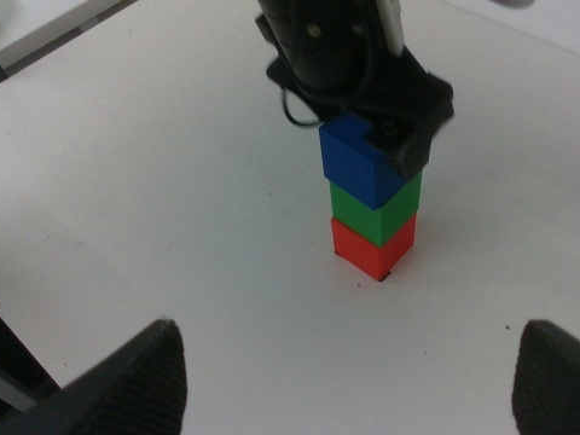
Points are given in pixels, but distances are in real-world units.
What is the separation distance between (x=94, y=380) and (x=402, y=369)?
35.9 cm

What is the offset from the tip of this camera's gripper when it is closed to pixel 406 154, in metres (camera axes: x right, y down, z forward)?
(0.052, -0.067, 0.183)

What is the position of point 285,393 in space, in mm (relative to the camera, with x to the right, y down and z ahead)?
(-3, 134, 420)

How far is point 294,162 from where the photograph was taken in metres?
0.553

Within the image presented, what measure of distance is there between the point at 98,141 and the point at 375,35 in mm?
424

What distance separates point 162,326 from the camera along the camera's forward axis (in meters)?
0.112

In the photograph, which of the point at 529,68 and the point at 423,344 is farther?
the point at 529,68

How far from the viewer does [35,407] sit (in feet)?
0.276

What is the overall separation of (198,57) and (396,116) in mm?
439

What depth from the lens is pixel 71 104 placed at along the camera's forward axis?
651 millimetres

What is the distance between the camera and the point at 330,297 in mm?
460

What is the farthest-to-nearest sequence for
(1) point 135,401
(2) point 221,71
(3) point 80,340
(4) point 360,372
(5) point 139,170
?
(2) point 221,71, (5) point 139,170, (3) point 80,340, (4) point 360,372, (1) point 135,401

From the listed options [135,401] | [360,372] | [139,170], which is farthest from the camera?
[139,170]

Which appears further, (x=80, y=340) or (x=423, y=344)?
(x=80, y=340)

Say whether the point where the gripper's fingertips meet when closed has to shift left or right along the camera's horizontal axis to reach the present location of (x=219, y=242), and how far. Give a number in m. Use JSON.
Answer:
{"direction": "left", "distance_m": 0.078}

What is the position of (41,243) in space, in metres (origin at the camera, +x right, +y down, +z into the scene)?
(-0.236, 0.025, 0.539)

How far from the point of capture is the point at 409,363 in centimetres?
41.9

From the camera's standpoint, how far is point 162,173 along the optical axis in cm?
57.0

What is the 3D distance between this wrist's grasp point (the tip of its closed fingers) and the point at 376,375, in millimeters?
317

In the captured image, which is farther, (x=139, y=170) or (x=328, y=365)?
(x=139, y=170)

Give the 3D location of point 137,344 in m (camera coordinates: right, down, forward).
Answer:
(-0.028, 0.024, 0.103)

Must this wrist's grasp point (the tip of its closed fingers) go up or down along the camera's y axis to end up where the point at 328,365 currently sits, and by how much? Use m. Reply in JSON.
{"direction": "down", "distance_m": 0.084}

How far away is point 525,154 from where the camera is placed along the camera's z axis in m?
0.523

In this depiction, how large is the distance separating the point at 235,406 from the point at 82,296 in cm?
17.8

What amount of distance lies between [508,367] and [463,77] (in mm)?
328

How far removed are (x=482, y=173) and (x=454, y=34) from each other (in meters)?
0.213

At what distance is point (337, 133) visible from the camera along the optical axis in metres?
0.349
